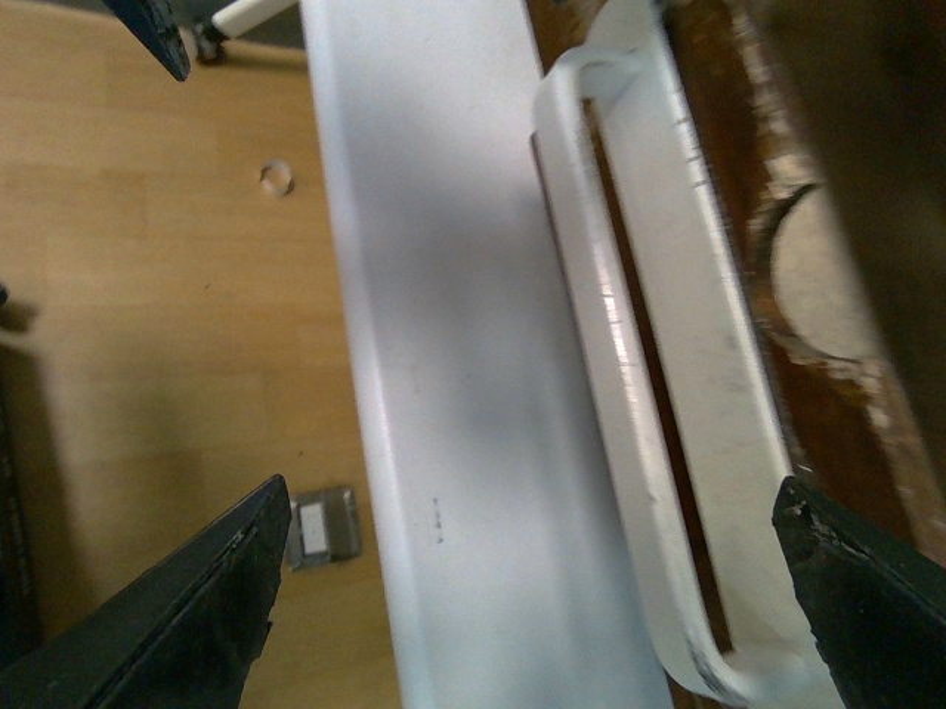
gripper line-up move for the handle: right 5.2 cm and down 5.2 cm
